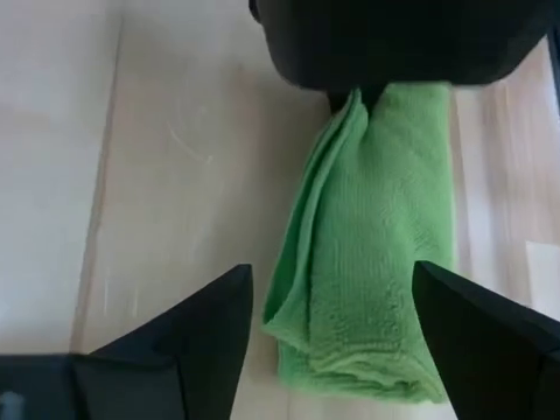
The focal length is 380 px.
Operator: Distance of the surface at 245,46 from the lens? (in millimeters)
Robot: ~173 mm
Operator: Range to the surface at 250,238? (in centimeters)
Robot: ~15.1 cm
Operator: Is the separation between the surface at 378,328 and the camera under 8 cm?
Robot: no
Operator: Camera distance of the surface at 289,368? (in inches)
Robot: ~5.4 in
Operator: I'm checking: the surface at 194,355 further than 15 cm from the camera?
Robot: no
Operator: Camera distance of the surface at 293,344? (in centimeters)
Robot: ~13.3 cm
